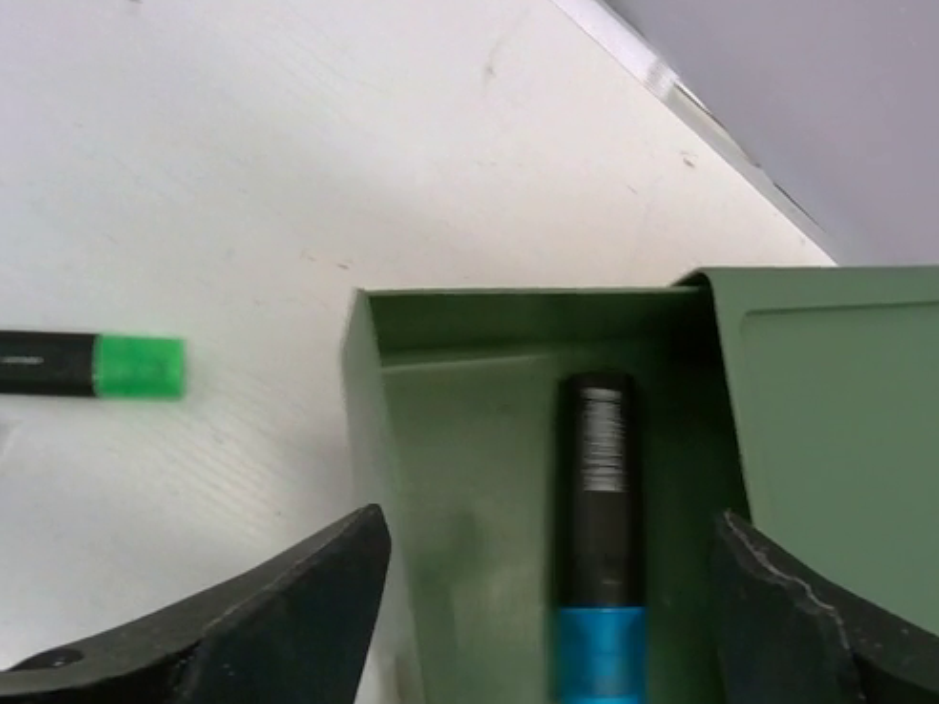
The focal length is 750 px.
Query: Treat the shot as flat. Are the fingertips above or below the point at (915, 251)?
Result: The fingertips appear below the point at (915, 251) in the shot.
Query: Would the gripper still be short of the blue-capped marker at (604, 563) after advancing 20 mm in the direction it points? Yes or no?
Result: yes
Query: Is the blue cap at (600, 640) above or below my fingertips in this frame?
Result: The blue cap at (600, 640) appears below the fingertips in the frame.
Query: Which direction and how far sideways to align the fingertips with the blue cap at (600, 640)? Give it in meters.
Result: 0.013 m to the right, more or less.
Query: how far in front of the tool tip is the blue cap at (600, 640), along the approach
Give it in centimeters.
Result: Approximately 1.6 cm.
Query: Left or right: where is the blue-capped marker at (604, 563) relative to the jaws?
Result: Right, judging by the image.
